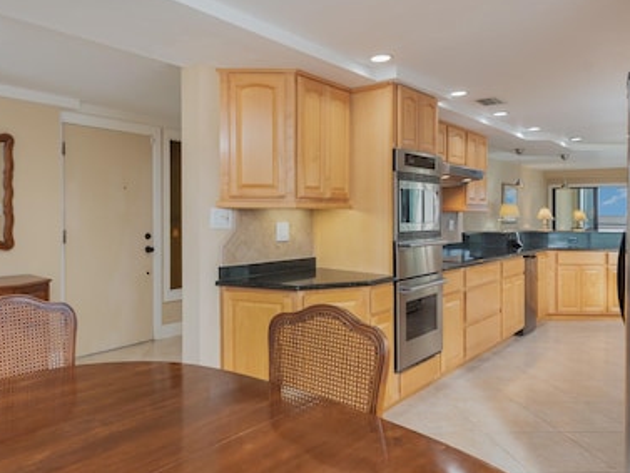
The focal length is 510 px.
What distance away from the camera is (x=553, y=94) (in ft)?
13.9

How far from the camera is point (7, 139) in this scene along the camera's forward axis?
3459 mm

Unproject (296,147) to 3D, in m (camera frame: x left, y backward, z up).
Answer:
(0.12, -3.06, 0.53)

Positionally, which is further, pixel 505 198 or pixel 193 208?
pixel 505 198

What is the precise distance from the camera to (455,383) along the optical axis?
4052 mm

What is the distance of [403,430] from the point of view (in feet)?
3.91

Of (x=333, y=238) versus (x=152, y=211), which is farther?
(x=152, y=211)

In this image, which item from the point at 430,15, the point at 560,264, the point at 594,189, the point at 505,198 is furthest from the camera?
the point at 594,189

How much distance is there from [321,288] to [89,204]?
8.07 ft

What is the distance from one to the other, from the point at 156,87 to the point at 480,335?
11.0ft

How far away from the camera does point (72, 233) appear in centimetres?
410

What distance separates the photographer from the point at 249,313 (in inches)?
115

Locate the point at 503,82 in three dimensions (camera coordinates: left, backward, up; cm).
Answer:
(-130, -381, 109)

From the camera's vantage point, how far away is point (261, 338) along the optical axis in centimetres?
289

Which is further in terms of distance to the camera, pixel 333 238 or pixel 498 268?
pixel 498 268

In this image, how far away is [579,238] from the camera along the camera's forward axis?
690 cm

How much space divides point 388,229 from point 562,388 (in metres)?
1.83

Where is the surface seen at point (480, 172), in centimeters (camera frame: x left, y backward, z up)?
(-146, -487, 58)

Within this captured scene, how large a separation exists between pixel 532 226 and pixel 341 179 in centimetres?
680

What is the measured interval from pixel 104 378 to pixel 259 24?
5.75 feet

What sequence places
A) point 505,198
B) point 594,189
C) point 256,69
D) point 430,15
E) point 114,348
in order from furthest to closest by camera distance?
point 594,189 > point 505,198 > point 114,348 > point 256,69 > point 430,15

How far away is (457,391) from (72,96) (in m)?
3.66

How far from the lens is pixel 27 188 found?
11.9 feet
